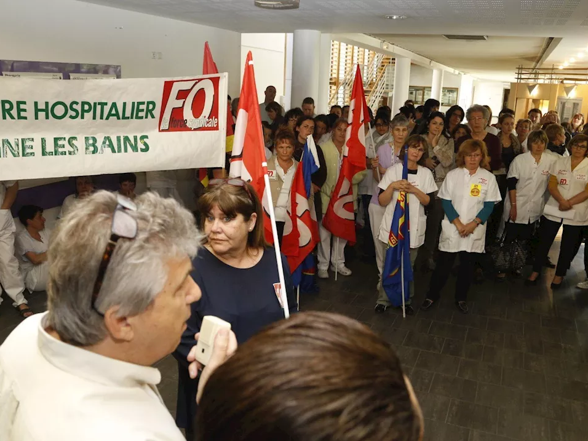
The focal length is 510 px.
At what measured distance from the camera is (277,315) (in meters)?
2.20

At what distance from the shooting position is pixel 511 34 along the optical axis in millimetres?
8393

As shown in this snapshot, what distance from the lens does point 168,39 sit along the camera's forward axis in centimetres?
754

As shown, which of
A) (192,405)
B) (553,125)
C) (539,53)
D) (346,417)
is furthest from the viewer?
(539,53)

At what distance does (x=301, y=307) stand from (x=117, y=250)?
4.35 metres

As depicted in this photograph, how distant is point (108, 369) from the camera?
3.35ft

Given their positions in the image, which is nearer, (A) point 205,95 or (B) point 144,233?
(B) point 144,233

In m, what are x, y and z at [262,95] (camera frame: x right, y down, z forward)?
(-0.73, -2.92, 11.97)

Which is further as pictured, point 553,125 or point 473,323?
point 553,125

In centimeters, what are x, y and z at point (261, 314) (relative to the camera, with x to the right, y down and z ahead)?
(-14, 39, 214)

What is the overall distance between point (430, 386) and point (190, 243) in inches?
127

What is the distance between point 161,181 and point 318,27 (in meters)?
3.91

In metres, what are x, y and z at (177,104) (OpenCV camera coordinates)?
(-1.16, -1.15, 5.07)

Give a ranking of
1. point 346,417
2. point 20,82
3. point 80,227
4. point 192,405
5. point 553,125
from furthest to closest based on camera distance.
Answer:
point 553,125 > point 20,82 > point 192,405 > point 80,227 > point 346,417

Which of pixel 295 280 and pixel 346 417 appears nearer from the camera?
pixel 346 417

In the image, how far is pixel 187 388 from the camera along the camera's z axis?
2.08 meters

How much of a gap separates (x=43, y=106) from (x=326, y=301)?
130 inches

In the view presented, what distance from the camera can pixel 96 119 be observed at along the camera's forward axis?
15.7 ft

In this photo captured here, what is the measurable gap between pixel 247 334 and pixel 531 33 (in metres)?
8.09

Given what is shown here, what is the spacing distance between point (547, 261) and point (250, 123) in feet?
15.5

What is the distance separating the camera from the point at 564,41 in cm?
971

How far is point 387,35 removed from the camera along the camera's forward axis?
12.3m

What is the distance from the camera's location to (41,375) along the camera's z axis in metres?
1.02
